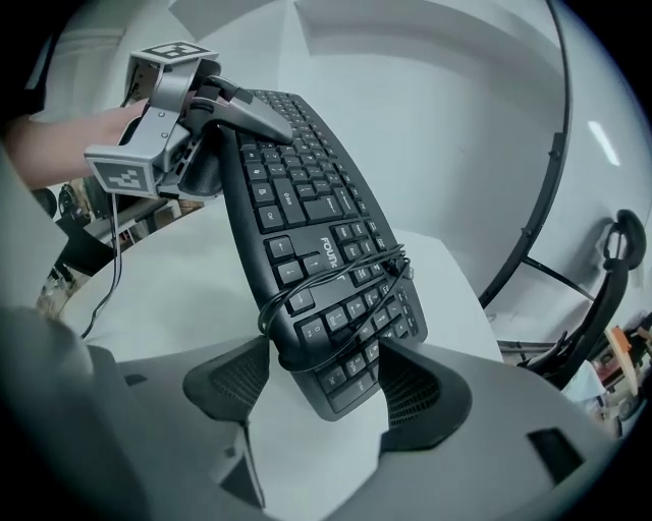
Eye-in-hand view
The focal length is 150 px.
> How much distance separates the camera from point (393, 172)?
47.3 centimeters.
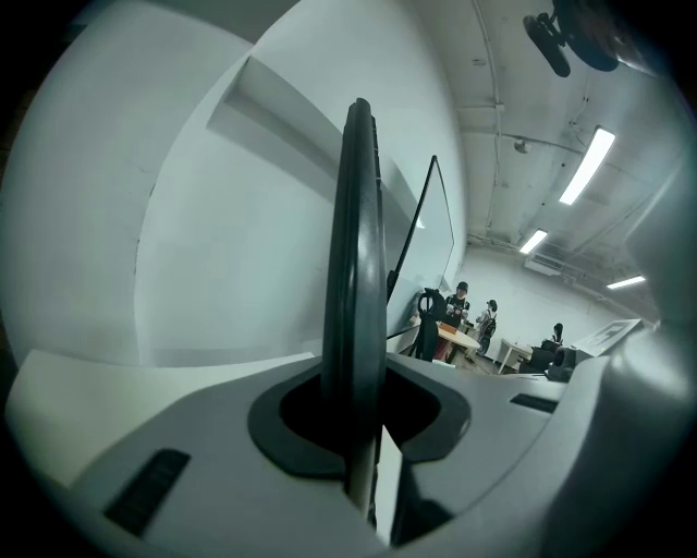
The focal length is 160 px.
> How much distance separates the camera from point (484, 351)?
323.5 centimeters.
